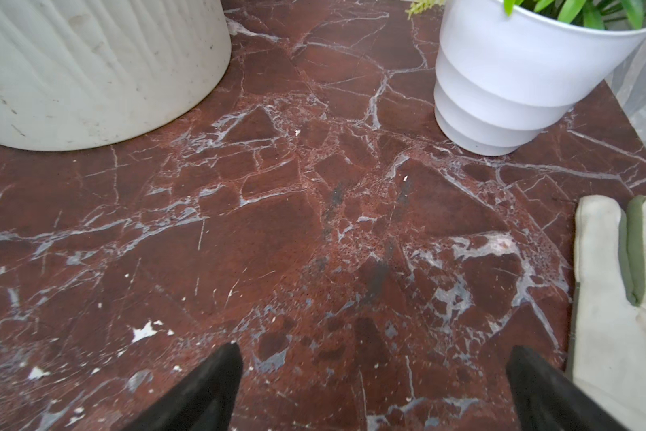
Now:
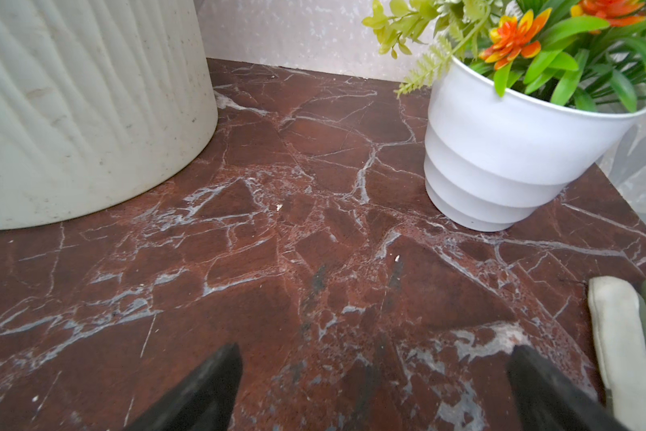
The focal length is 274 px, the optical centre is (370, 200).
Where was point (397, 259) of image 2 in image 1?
[405, 179]
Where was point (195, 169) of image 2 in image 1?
[217, 97]
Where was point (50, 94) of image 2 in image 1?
[88, 20]
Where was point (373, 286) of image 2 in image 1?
[383, 201]
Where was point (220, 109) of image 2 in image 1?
[232, 36]
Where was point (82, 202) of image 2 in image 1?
[126, 126]
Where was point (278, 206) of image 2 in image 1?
[297, 132]
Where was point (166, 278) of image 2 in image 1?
[208, 192]
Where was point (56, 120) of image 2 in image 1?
[96, 47]
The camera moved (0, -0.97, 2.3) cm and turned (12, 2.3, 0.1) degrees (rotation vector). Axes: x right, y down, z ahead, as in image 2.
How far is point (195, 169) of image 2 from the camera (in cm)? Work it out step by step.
Match in image 1: (217, 97)
Lens distortion: small
Corrected for the turn = (217, 97) rotated by (-12, -2.3, -0.1) degrees = (211, 157)
Parallax in x = 211 - 195 = 16 px
Pixels from centre = 211 - 370 = -159 px
Depth = (focal length · move right - pixels from centre · move ahead) / parallax = (274 · 0 - (-159) · 2.3) / 16 = (0 - (-365.7)) / 16 = 365.7 / 16 = 22.9 cm
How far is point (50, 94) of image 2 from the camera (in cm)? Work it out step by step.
Match in image 1: (88, 20)
Lens distortion: small, but non-square pixels can throw off triangulation
Depth by eye ≈ 14.2 cm
